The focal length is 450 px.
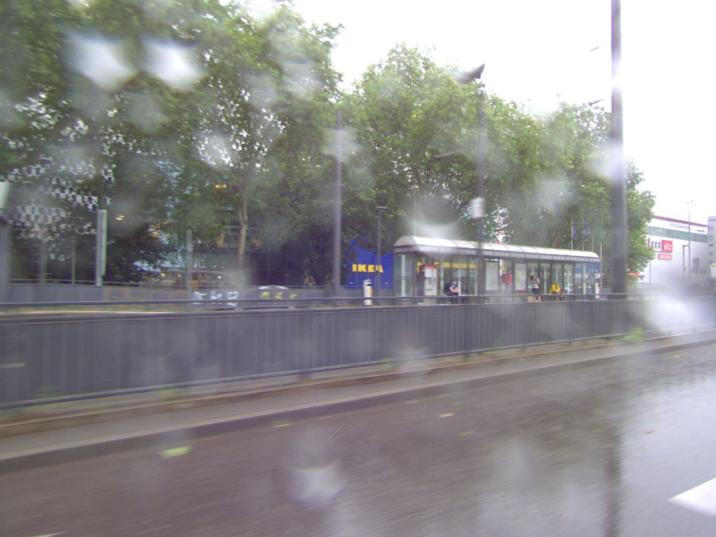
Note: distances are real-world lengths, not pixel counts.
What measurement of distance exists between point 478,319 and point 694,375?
853 cm

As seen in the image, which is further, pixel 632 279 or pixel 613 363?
pixel 632 279

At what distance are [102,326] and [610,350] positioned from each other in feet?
40.7

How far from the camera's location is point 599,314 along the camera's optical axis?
931 centimetres

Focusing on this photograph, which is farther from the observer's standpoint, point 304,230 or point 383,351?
point 304,230

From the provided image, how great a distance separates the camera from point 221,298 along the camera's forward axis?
17571 millimetres

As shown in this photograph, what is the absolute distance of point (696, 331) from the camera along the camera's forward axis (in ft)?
36.7

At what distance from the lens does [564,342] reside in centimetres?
854

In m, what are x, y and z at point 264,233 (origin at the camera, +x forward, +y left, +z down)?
(44.03, 9.28, -3.35)

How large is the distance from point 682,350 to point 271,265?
172 feet

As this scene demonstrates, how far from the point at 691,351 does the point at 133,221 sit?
36860 mm

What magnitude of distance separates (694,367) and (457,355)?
355 inches

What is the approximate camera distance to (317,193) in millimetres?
40052

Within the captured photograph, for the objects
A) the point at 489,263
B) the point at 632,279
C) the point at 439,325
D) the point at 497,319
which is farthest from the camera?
the point at 632,279

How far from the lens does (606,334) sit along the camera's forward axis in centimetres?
960

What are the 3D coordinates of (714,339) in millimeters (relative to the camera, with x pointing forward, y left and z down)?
(11021, -8442, 1615)

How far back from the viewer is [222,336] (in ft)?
15.5

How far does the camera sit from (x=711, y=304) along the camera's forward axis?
1294 cm

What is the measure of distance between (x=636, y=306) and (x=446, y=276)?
48.3ft

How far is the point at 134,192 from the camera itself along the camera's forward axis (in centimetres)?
4112

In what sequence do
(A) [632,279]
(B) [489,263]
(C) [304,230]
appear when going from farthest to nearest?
(A) [632,279]
(C) [304,230]
(B) [489,263]

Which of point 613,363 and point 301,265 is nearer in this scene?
point 613,363

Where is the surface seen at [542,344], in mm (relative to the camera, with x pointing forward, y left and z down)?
(8184, -3289, 1314)
